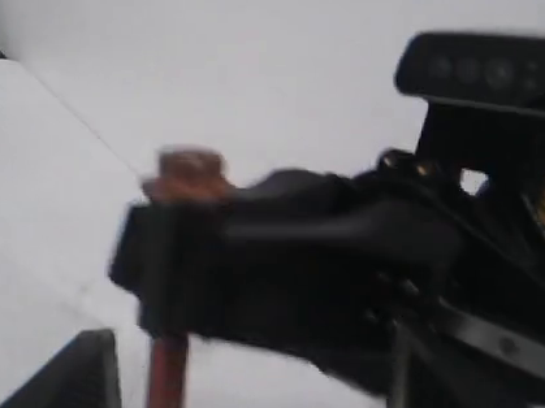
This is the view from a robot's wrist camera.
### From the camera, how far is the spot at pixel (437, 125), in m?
0.211 meters

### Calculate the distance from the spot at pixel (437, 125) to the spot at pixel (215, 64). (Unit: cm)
47.2 centimeters

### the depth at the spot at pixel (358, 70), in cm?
62.5 centimeters

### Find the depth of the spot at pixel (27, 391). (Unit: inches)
3.6 inches

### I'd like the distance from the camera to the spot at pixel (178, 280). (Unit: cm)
16.2 centimeters

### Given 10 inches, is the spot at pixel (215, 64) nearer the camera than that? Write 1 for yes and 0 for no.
0

